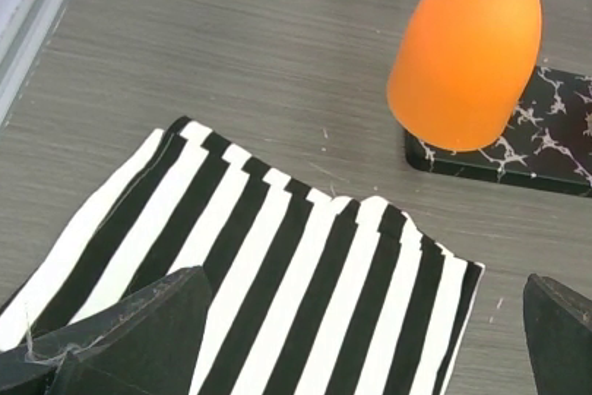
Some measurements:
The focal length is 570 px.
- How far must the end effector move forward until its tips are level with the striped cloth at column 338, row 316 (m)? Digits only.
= 0.125
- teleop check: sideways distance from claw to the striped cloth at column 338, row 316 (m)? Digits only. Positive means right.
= -0.023
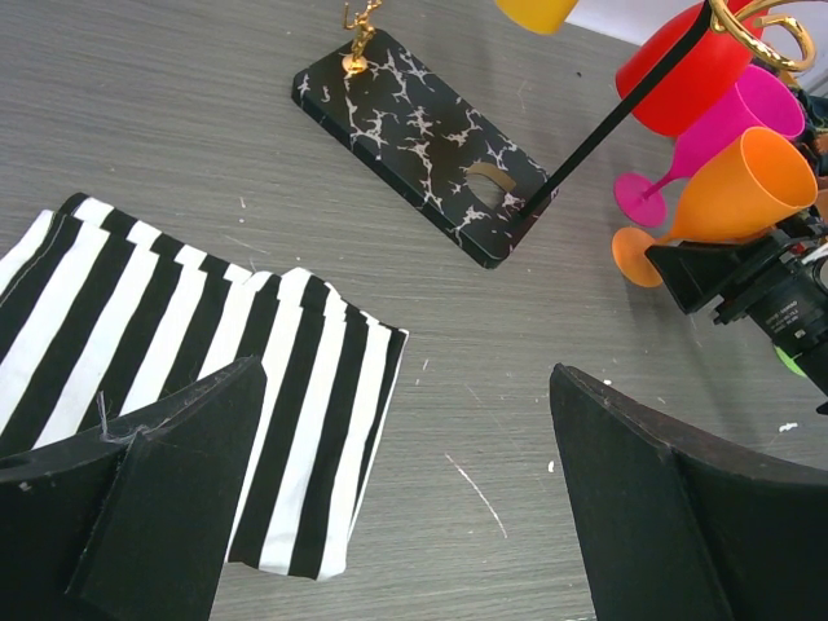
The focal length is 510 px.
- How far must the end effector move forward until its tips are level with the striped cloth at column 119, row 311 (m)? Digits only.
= 0.142
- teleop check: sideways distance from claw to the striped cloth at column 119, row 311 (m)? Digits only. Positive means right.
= -0.204
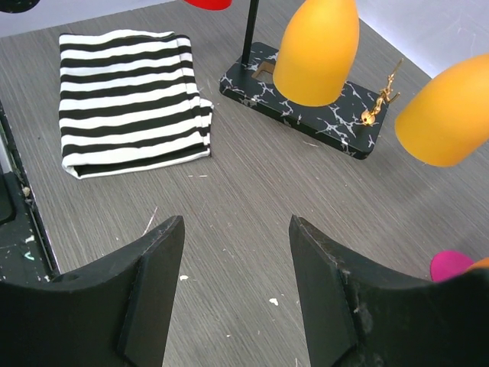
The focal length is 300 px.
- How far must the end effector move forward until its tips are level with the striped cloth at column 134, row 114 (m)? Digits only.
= 0.283
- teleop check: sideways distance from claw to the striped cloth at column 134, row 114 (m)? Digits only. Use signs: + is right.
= -0.154
